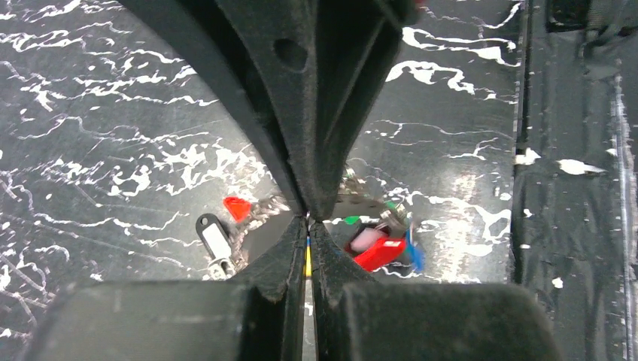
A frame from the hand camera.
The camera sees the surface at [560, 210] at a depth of 238 millimeters.
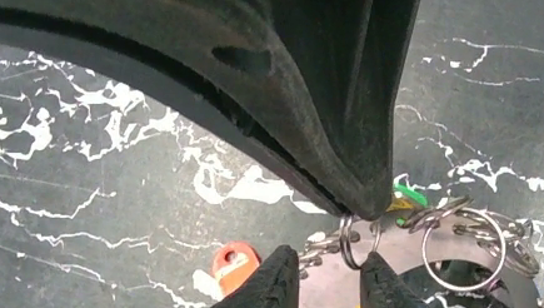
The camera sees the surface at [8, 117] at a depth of 329 millimeters.
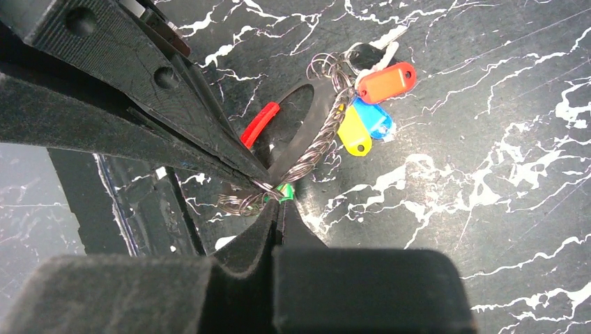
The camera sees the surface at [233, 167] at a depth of 151 millimeters.
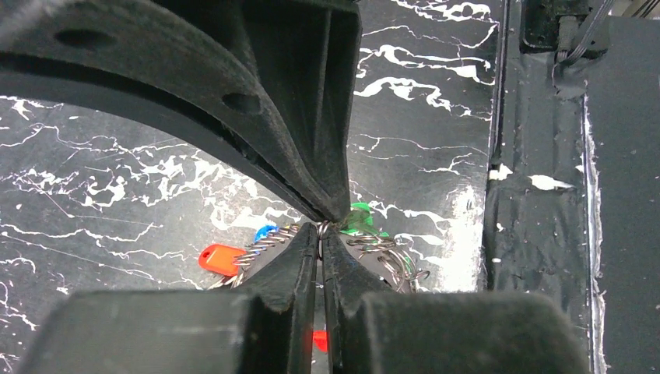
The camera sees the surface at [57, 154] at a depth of 336 millimeters.
